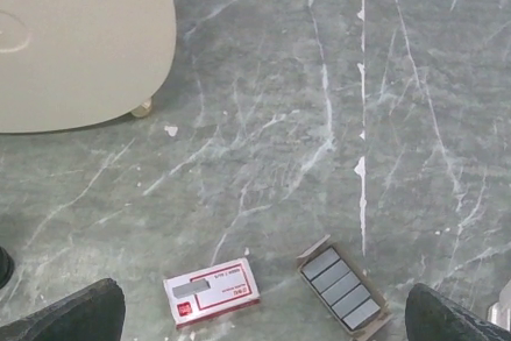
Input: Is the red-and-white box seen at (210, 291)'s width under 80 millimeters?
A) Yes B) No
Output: A) Yes
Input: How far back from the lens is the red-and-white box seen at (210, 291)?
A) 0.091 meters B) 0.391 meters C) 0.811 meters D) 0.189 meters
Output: B) 0.391 meters
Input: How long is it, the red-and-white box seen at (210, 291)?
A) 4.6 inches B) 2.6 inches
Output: B) 2.6 inches
